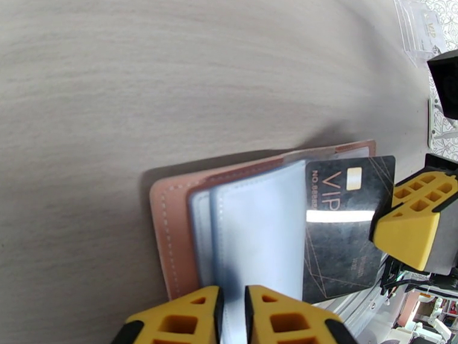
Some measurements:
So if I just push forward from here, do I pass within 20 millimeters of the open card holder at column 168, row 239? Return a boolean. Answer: false
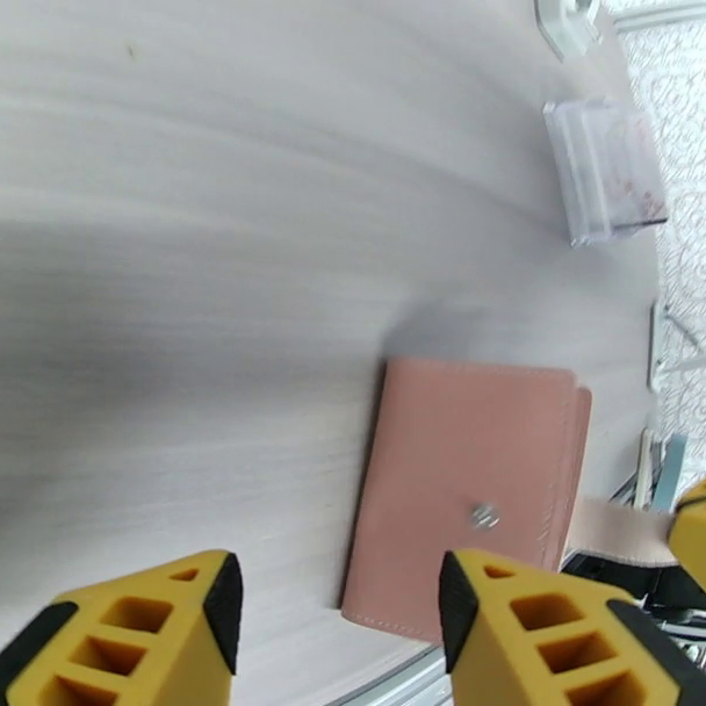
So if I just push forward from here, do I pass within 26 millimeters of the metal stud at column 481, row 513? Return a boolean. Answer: false
